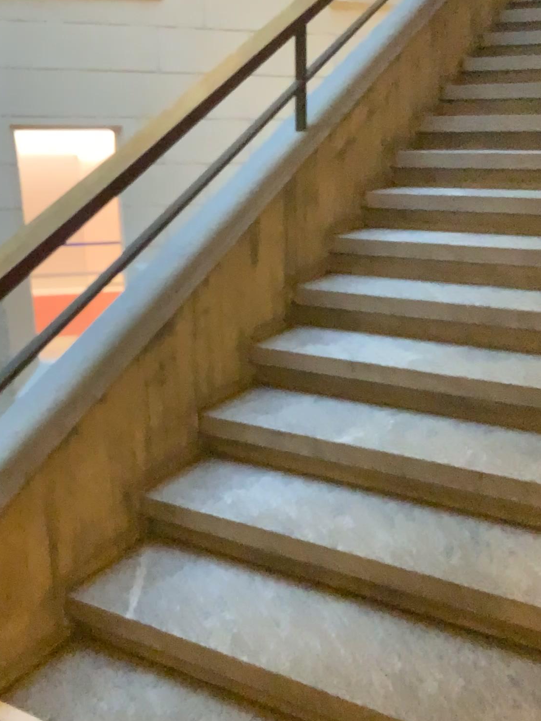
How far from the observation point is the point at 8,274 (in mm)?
1896

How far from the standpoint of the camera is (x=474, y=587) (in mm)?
1824

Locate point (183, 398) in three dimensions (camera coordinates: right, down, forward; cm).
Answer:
(-27, 12, 247)

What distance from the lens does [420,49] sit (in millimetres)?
3835

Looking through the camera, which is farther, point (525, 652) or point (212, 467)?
point (212, 467)

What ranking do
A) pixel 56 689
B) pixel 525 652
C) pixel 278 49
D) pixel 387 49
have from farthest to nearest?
pixel 387 49, pixel 278 49, pixel 56 689, pixel 525 652

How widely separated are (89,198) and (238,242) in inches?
26.0

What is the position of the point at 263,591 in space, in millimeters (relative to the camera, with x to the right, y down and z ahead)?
(-18, 619, 2089)

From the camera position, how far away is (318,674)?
5.79 ft

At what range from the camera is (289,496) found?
2.29 meters

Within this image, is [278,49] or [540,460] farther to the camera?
[278,49]

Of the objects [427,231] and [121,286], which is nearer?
[121,286]

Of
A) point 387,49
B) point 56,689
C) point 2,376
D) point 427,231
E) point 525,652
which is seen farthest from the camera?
point 387,49

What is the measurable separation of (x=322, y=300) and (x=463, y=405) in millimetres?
825

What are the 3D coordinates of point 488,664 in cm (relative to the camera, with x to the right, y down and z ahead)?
(50, 70, 178)

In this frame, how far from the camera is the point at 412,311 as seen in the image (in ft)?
9.33

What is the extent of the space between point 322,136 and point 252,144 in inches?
16.0

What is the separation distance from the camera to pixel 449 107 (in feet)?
13.4

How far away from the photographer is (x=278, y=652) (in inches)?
72.4

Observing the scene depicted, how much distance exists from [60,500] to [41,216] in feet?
2.40

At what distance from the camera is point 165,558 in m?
2.25

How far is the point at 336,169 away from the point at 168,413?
1358 millimetres

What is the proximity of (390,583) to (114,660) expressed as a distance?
0.75 metres
